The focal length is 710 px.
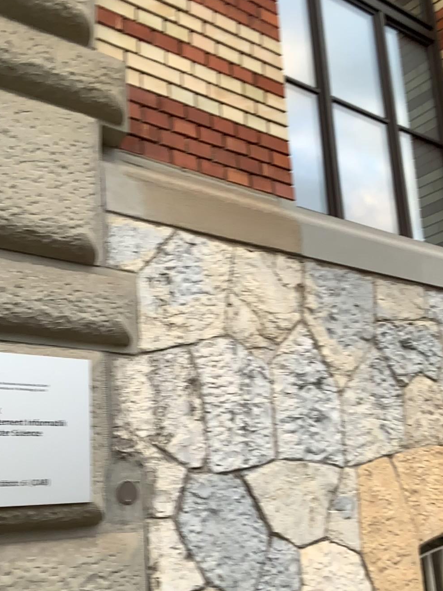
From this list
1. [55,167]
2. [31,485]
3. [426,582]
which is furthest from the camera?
[426,582]

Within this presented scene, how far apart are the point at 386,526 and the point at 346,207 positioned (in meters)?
1.86

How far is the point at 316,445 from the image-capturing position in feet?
8.66

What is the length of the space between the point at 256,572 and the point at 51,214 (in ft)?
4.36

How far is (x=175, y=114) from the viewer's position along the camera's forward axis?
111 inches

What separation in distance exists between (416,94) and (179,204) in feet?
8.96

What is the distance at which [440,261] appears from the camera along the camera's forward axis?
3482 millimetres

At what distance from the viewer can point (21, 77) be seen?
2.22 m

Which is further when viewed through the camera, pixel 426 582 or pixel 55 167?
pixel 426 582

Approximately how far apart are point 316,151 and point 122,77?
142 cm

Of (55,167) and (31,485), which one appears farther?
(55,167)

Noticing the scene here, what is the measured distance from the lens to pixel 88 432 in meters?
1.98

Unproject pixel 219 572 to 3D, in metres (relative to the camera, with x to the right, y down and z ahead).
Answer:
(-0.01, 0.89, 2.22)

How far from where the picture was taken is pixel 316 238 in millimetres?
2939

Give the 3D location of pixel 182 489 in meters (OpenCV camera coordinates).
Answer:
(-0.12, 0.62, 2.23)

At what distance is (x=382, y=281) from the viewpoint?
10.4 ft

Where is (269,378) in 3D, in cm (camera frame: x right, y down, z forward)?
(18, 30, 259)

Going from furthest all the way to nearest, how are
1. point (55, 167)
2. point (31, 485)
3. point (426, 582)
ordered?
1. point (426, 582)
2. point (55, 167)
3. point (31, 485)

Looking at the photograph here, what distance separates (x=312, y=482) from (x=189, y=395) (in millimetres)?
616

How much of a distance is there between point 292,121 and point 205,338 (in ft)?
4.62

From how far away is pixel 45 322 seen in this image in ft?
6.68

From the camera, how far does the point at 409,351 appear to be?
3.17m
